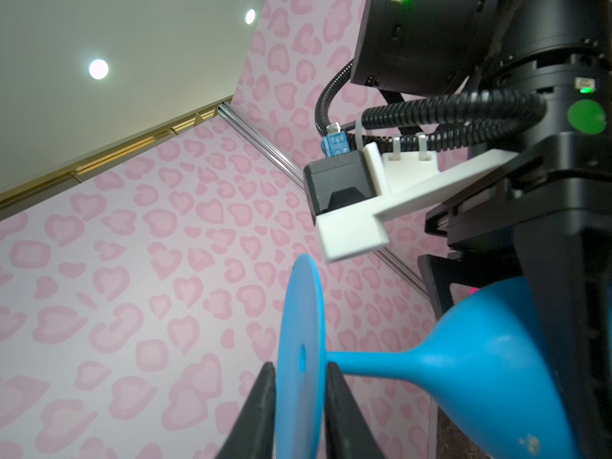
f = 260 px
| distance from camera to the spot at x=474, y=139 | 13.0 centimetres |
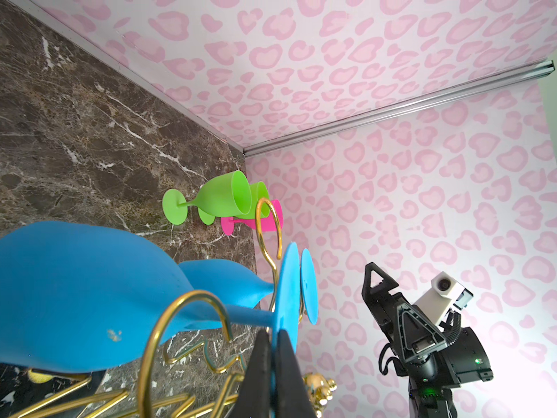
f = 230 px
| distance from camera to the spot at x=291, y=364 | 7.3 centimetres |
